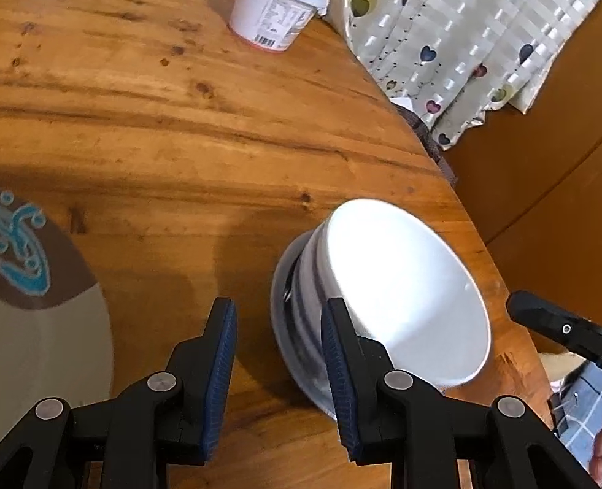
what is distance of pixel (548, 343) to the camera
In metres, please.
That's 0.868 metres.
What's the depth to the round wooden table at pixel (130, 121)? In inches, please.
9.7 inches from the camera.
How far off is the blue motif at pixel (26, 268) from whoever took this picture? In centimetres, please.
Depth: 13.2 centimetres.
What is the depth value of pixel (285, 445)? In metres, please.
Its depth is about 0.182 metres.
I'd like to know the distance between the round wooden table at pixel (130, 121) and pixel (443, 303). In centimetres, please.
I'd say 24.6 centimetres.
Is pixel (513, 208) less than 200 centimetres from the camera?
Yes.
